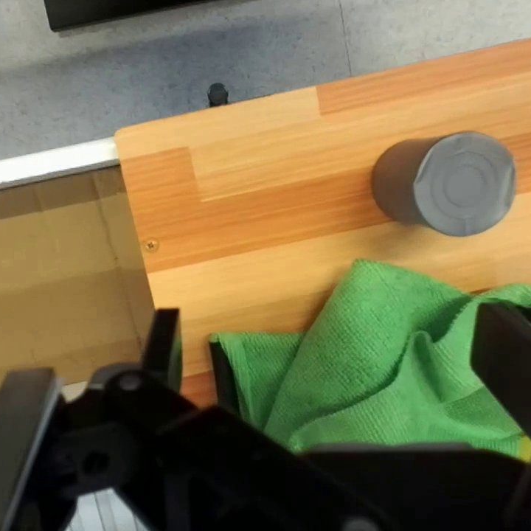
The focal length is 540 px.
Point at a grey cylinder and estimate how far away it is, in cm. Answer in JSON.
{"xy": [442, 178], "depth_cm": 23.2}
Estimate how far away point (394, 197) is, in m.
0.262
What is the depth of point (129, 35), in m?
0.806
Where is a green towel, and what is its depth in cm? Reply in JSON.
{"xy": [364, 380], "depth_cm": 27.6}
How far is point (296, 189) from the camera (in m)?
0.300
